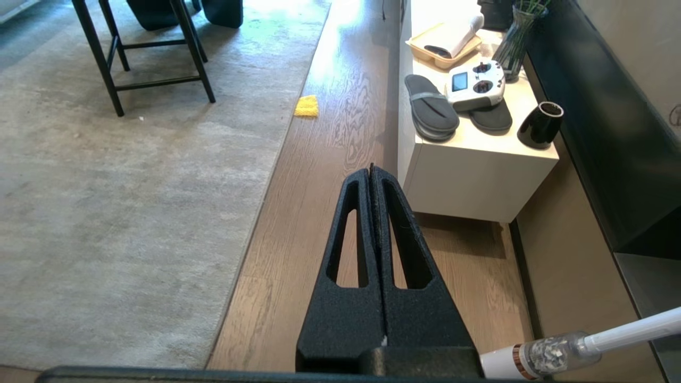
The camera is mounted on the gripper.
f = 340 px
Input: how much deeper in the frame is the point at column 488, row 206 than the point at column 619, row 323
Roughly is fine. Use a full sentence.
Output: In this image, the point at column 488, row 206 is behind the point at column 619, row 323 by roughly 40 centimetres.
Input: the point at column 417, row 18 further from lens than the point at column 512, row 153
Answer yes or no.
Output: Yes.
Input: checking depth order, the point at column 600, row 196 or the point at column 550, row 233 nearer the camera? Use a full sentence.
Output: In this photo, of the point at column 600, row 196 and the point at column 550, row 233, the one closer to the camera is the point at column 600, row 196.
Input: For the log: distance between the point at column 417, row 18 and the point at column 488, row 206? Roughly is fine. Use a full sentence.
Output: The point at column 417, row 18 and the point at column 488, row 206 sit about 82 centimetres from each other.
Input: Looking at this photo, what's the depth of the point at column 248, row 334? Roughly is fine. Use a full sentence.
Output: Along the camera's viewing axis, the point at column 248, row 334 is 96 centimetres out.
